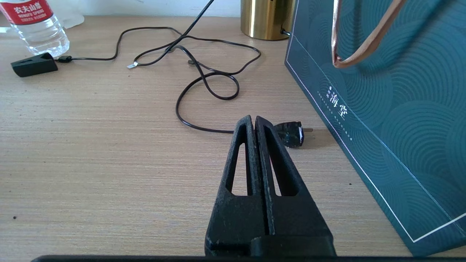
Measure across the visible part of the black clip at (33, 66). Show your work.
True size ≈ 2.8 cm
Edges: (31, 57), (36, 74)
Size in pixels = √((36 − 31)² + (74 − 57)²) = 18 px
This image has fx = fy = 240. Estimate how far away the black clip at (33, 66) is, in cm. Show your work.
Depth = focal length × true size / size in pixels = 240 × 2.8 / 18 = 37.3 cm
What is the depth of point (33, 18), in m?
0.373
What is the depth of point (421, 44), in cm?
16.2
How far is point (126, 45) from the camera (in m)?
0.456
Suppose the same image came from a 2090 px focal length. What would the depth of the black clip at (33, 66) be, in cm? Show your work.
Depth = focal length × true size / size in pixels = 2090 × 2.8 / 18 = 325.1 cm
